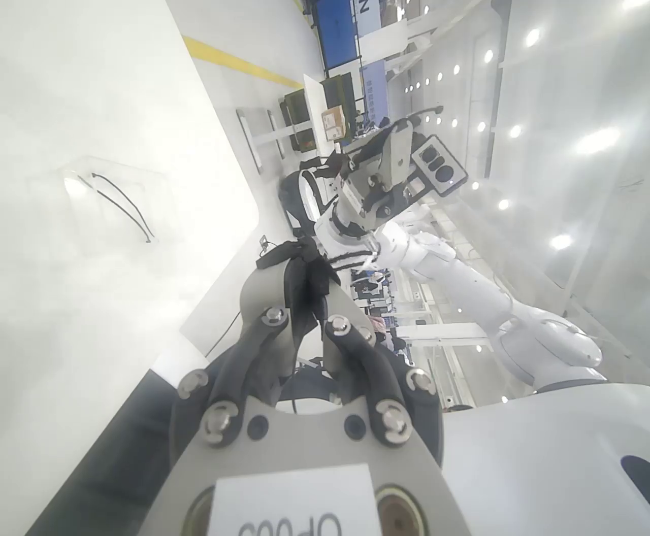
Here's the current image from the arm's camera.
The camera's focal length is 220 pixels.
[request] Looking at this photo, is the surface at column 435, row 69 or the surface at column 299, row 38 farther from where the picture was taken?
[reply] the surface at column 435, row 69
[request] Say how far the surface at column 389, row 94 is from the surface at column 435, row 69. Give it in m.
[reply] Close to 1.10m.
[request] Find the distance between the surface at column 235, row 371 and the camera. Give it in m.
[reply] I'd say 0.07m.
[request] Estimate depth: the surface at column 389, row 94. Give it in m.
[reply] Approximately 5.65m.
